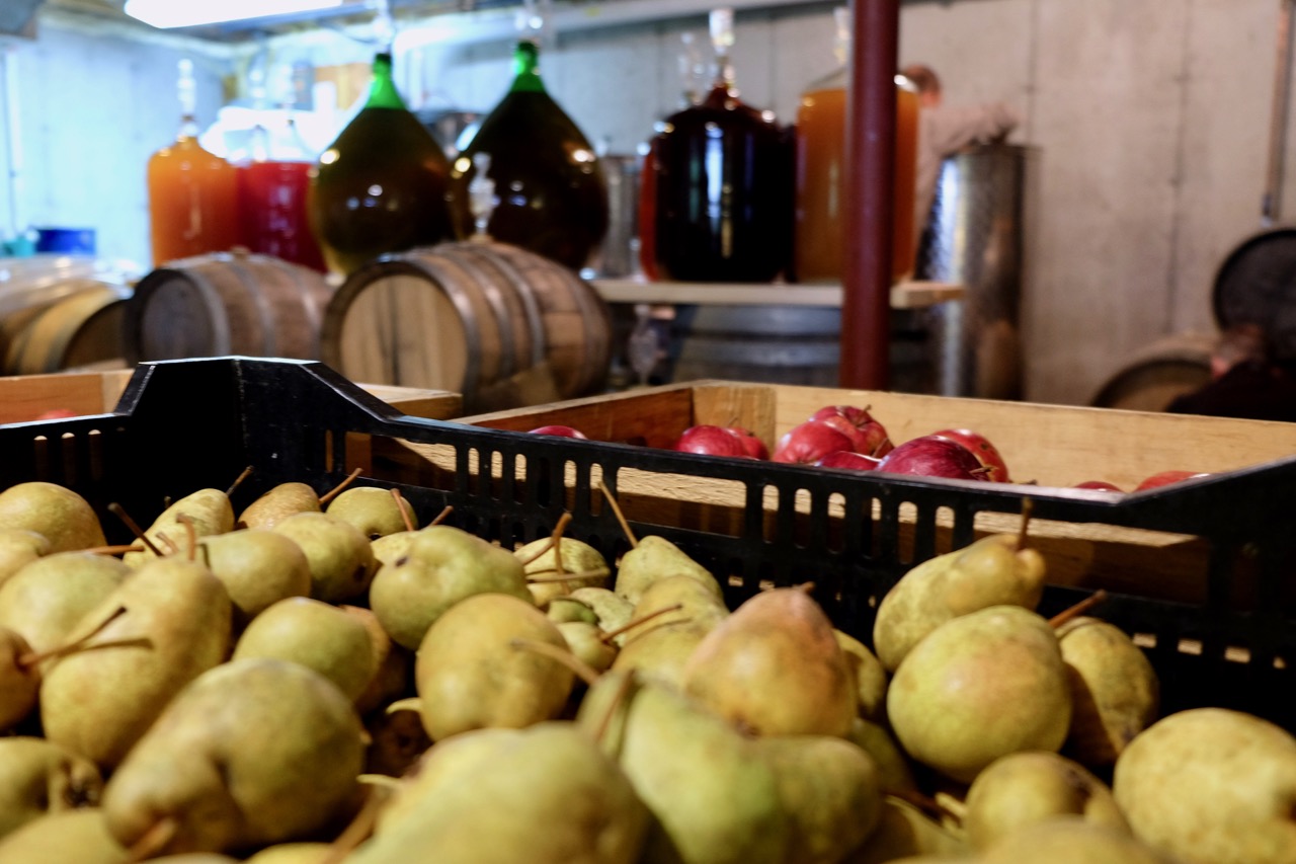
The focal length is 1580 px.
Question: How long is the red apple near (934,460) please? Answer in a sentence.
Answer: That's around 7.0 centimeters.

